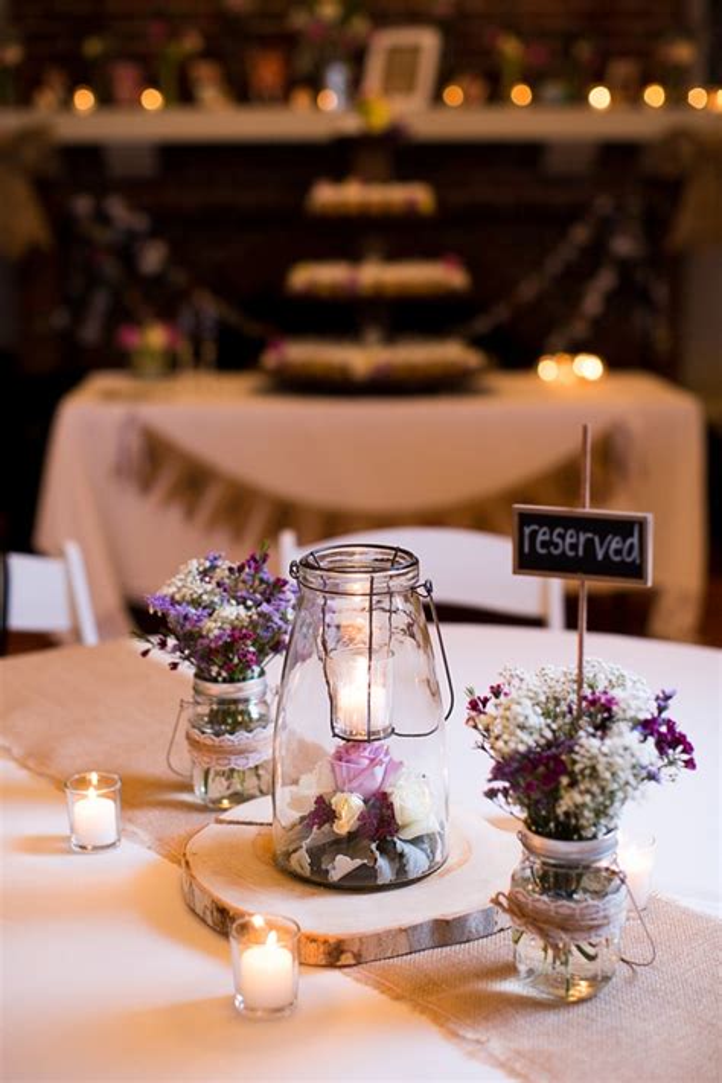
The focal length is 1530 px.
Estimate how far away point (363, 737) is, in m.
1.261
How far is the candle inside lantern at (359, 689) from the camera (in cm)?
126.3
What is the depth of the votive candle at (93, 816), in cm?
141.4
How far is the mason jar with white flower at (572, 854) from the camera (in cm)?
110.3
